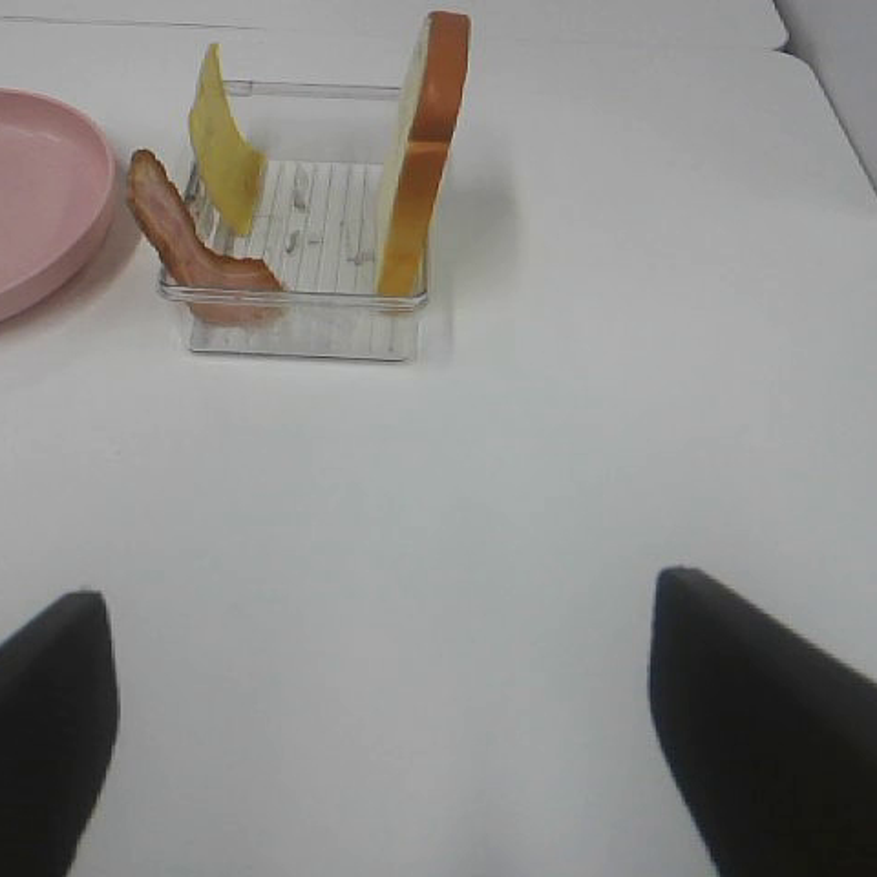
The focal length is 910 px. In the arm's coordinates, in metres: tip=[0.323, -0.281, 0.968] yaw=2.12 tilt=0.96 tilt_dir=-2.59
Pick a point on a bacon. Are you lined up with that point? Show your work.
Bacon: pixel (159, 211)
Where the gripper would land if lowered straight down: below the image
Gap right in the image: about -0.092 m
Gap up in the image: about 0.281 m
Image right, in the arm's axes = (cos(yaw), sin(yaw)) = (cos(2.12), sin(2.12)) = (-0.522, 0.853)
Image up, in the arm's axes = (-sin(yaw), cos(yaw)) = (-0.853, -0.522)
Move = gap right * image right + gap up * image up = -0.092 * (-0.522, 0.853) + 0.281 * (-0.853, -0.522) = (-0.192, -0.225) m
Target = tip + move = (0.323, -0.281) + (-0.192, -0.225) = (0.131, -0.506) m
Length of the move = sqrt((-0.192)^2 + (-0.225)^2) = 0.296 m
Lined up (within 0.02 m)? 0.296 >= 0.02, so no
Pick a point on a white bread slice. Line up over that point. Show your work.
White bread slice: pixel (432, 92)
Where the gripper would land if lowered straight down: below the image
Gap right in the image: about 0.034 m
Gap up in the image: about 0.303 m
Image right, in the arm's axes = (cos(yaw), sin(yaw)) = (cos(2.12), sin(2.12)) = (-0.522, 0.853)
Image up, in the arm's axes = (-sin(yaw), cos(yaw)) = (-0.853, -0.522)
Move = gap right * image right + gap up * image up = 0.034 * (-0.522, 0.853) + 0.303 * (-0.853, -0.522) = (-0.276, -0.129) m
Target = tip + move = (0.323, -0.281) + (-0.276, -0.129) = (0.047, -0.410) m
Length of the move = sqrt((-0.276)^2 + (-0.129)^2) = 0.305 m
Lined up already (within 0.02 m)? 0.305 >= 0.02, so no
